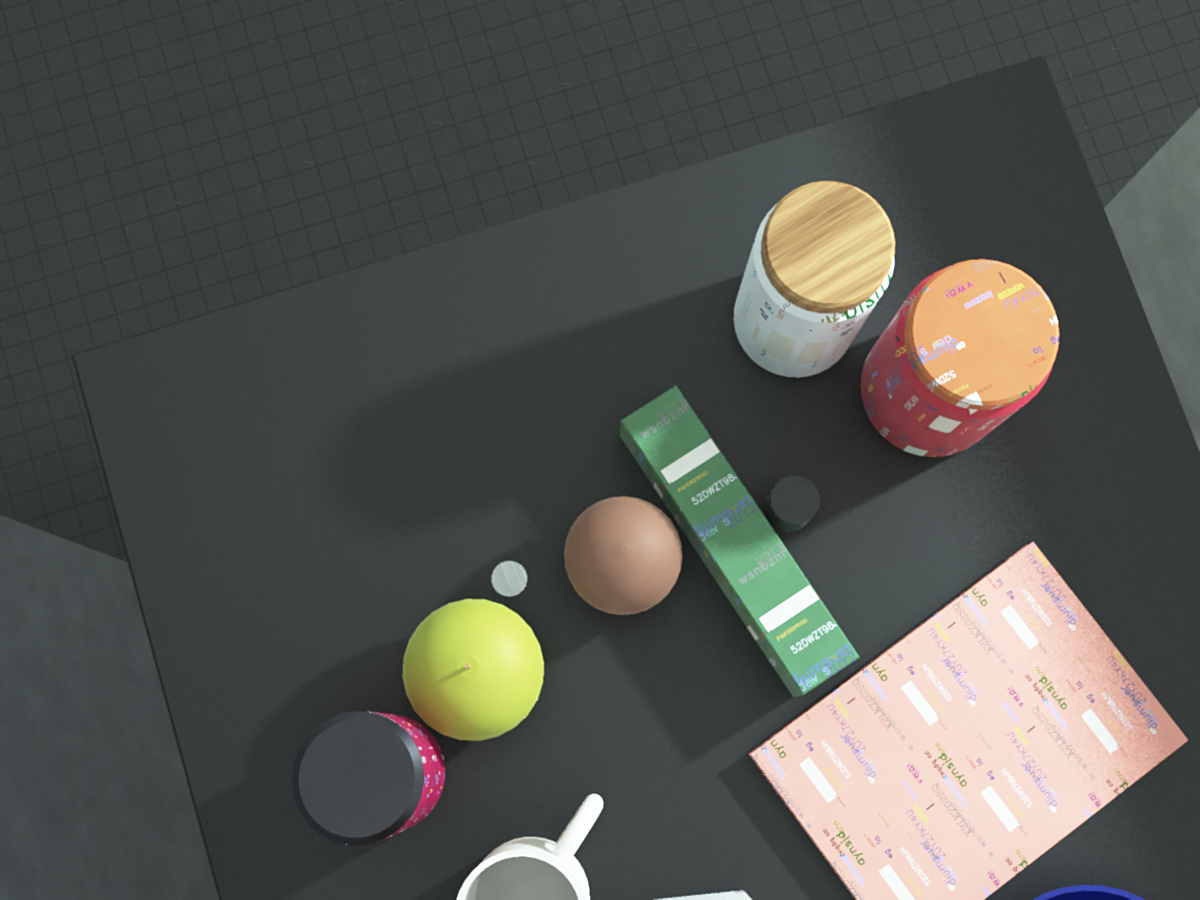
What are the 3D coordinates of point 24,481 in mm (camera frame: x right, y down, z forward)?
(-672, 37, 1883)

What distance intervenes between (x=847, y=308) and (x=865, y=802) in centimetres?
28.4

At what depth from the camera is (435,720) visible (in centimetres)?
87.4

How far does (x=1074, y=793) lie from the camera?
2.977ft

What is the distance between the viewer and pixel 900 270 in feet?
3.201

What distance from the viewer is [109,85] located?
1969 mm

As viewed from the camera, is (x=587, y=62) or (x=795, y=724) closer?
(x=795, y=724)

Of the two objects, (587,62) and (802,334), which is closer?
(802,334)

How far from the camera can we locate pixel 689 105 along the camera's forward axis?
1.964m

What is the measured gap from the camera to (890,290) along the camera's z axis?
97.4cm

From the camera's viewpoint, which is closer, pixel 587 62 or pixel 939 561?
pixel 939 561

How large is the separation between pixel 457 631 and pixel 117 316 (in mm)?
1188

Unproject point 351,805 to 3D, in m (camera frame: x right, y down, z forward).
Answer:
(-0.123, 0.177, 0.801)

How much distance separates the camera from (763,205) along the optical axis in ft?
3.225

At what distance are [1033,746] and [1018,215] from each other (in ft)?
1.045

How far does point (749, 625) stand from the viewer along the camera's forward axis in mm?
921

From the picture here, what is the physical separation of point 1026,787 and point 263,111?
1.378 metres
